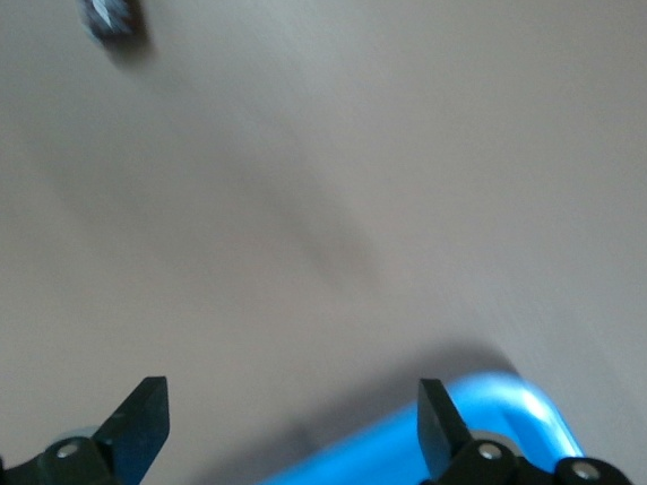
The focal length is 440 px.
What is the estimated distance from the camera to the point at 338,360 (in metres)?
0.265

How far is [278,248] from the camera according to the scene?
26.6 centimetres

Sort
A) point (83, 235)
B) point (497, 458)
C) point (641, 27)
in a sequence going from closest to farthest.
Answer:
point (497, 458), point (641, 27), point (83, 235)

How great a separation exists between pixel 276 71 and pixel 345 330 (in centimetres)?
16.1

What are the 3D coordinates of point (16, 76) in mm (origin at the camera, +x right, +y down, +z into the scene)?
(-199, -108, 279)

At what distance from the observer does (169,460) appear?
0.280 metres

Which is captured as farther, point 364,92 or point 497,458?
point 364,92

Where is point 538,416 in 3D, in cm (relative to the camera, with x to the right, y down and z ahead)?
(10.8, 8.7, 22.0)

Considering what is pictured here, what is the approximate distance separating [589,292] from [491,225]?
6.6 centimetres

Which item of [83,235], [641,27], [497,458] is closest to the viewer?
[497,458]

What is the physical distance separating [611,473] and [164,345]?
244 millimetres

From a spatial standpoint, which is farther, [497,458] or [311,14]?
[311,14]

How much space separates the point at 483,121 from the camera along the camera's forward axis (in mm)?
249

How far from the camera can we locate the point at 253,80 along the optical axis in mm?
262

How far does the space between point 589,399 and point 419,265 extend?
0.123 m

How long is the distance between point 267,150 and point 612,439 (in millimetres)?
259

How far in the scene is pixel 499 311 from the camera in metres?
0.253

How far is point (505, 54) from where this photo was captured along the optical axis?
0.806 feet

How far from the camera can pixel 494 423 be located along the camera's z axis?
0.251 m

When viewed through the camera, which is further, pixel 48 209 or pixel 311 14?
pixel 48 209

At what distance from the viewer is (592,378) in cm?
24.9

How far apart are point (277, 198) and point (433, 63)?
119 millimetres

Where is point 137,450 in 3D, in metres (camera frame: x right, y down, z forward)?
(-0.054, 0.061, 0.127)
